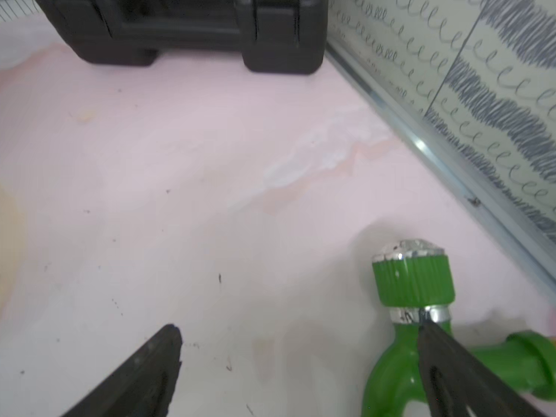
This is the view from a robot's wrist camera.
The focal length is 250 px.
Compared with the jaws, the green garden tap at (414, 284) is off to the right.
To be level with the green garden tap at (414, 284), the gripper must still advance 3.0 centimeters.
